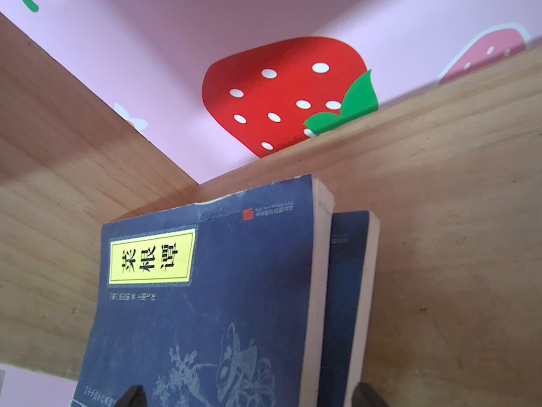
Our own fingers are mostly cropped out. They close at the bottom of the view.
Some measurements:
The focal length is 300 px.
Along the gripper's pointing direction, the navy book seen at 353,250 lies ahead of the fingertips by 4.7 centimetres.
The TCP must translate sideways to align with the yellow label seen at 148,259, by 6.4 centimetres to the left.
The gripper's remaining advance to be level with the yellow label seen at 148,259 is 9.8 centimetres.
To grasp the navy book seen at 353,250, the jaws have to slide right.
